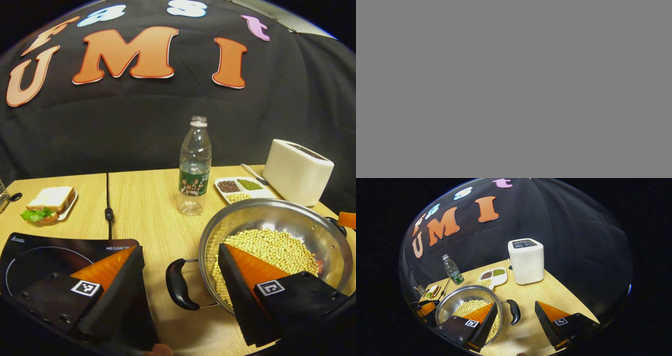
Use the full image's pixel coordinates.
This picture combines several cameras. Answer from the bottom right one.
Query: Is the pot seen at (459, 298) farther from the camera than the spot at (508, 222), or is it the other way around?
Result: spot at (508, 222)
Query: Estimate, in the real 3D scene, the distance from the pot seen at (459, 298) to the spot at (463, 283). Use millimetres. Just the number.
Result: 101
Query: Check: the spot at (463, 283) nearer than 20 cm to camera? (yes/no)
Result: No.
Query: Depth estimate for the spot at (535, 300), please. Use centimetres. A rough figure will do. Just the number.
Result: 24
